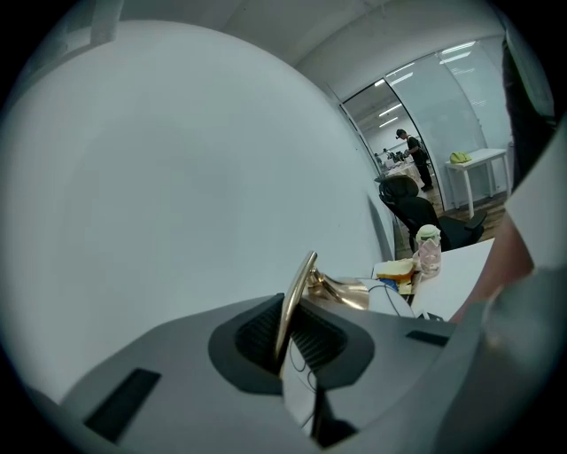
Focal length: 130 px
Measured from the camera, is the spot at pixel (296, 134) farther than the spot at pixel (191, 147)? Yes.
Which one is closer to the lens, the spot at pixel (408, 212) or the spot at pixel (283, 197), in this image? Pretty sure it's the spot at pixel (283, 197).
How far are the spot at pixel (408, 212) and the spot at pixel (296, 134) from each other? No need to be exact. ~841 mm
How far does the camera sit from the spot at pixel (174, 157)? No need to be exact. The depth is 152 mm.
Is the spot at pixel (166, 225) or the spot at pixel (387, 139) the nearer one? Going with the spot at pixel (166, 225).
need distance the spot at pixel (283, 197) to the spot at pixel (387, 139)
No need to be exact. roughly 7317 mm
